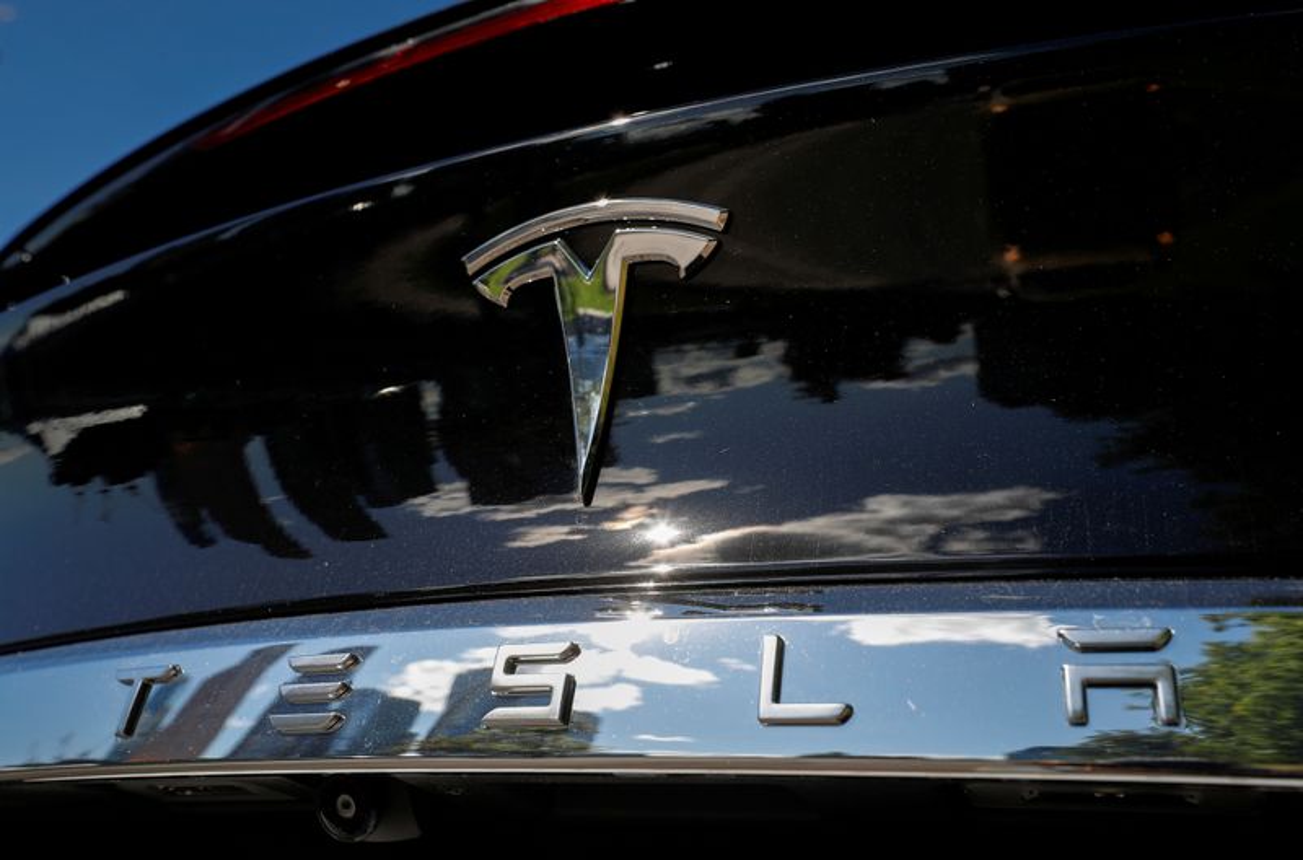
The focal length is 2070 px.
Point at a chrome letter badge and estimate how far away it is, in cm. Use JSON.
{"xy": [593, 290], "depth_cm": 63.0}
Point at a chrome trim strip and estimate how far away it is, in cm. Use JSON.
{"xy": [595, 217], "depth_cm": 63.0}
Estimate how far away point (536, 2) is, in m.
0.651
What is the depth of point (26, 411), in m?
0.769
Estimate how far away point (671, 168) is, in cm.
62.6
